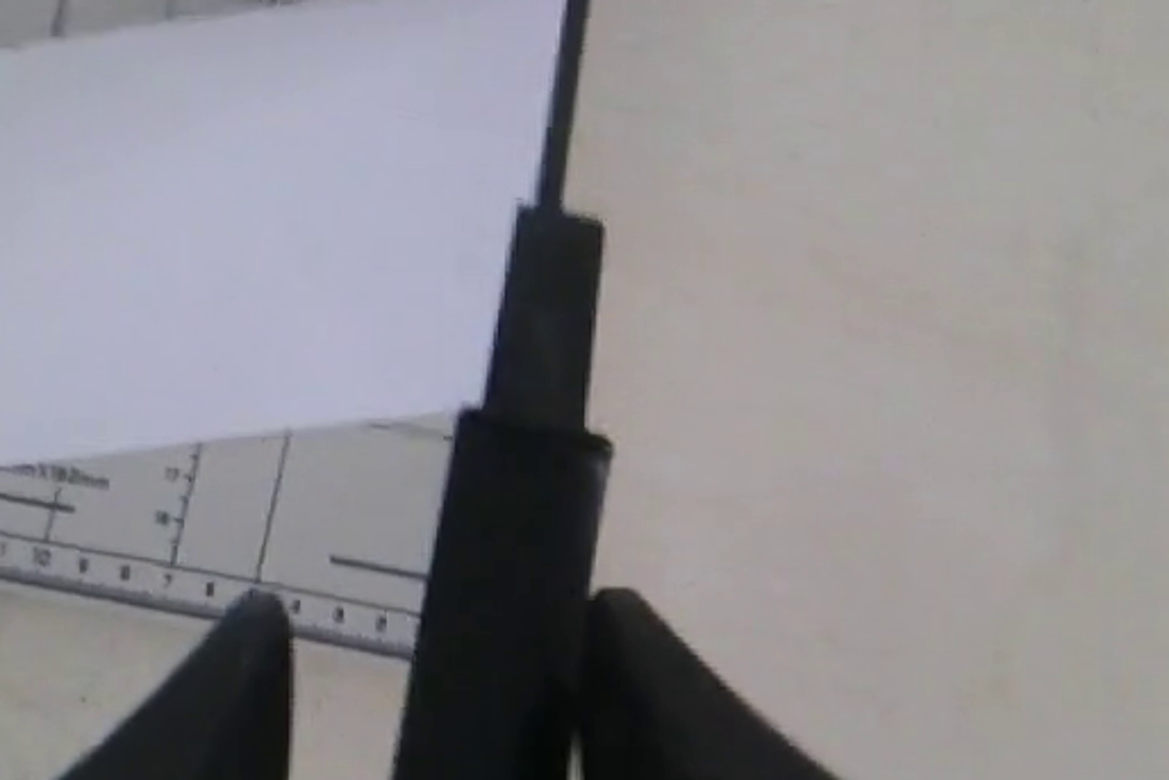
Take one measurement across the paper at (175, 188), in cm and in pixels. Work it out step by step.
Real span: about 10.5 cm
Edges: (156, 27), (207, 438)
Span in pixels = sqrt((207 - 156)^2 + (438 - 27)^2) = 414 px
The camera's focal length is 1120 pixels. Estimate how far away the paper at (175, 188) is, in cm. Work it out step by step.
Depth = focal length * real span / span in pixels = 1120 * 10.5 / 414 = 28.4 cm
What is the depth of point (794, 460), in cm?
28.9
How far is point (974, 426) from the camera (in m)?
0.289
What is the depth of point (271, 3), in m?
0.282
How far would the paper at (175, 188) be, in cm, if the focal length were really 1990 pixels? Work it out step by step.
Depth = focal length * real span / span in pixels = 1990 * 10.5 / 414 = 50.5 cm
